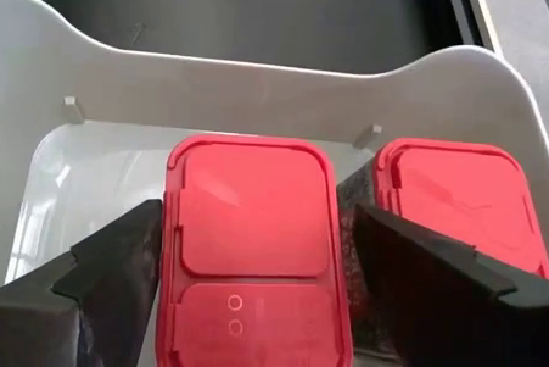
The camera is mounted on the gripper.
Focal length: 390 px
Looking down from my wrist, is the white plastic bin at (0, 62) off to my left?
Yes.
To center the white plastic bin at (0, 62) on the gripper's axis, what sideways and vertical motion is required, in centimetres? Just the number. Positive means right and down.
[-8.6, -3.7]
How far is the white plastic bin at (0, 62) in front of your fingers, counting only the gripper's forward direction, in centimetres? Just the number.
3.8
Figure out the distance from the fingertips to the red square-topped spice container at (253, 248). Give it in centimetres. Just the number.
1.5
